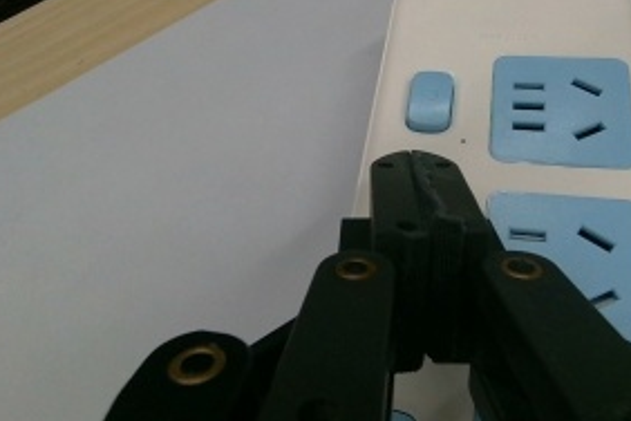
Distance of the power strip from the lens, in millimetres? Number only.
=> 140
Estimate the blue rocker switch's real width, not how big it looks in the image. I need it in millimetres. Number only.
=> 12
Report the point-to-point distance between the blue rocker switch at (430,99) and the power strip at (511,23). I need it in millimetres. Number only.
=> 37
